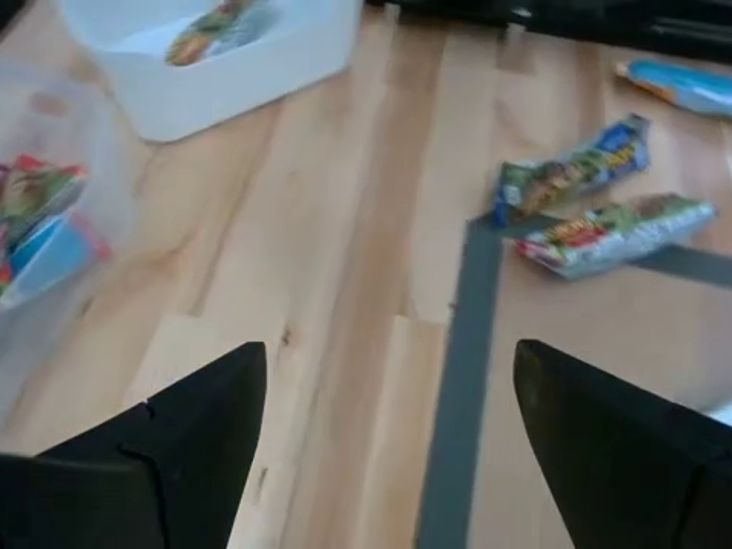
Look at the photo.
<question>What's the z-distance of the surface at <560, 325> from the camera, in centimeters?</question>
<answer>~29.6 centimeters</answer>
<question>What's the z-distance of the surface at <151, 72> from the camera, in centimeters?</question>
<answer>~29.5 centimeters</answer>
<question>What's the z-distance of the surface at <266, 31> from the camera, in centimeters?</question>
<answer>~40.0 centimeters</answer>
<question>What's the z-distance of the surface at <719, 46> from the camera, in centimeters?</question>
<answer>~42.3 centimeters</answer>
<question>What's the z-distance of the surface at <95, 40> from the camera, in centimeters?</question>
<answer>~37.1 centimeters</answer>
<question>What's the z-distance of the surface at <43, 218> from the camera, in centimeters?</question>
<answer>~27.3 centimeters</answer>
